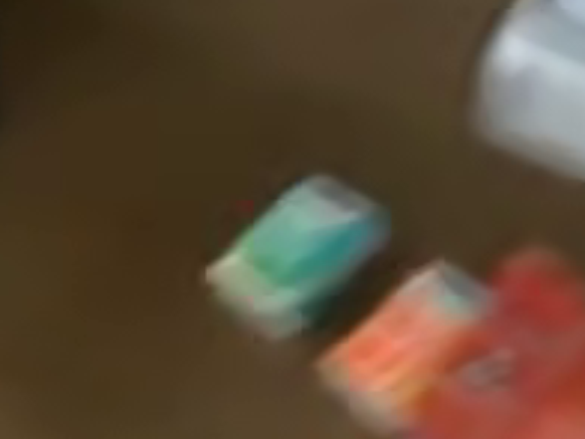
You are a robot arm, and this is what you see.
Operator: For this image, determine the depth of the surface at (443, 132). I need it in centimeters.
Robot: 58.4 centimeters.
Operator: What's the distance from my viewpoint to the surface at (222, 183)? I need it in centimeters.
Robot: 59.2 centimeters.
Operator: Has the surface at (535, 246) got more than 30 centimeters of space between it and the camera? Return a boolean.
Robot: True
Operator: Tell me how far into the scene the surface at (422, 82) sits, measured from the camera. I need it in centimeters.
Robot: 61.4 centimeters.
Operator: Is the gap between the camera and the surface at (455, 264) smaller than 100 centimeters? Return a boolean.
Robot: True
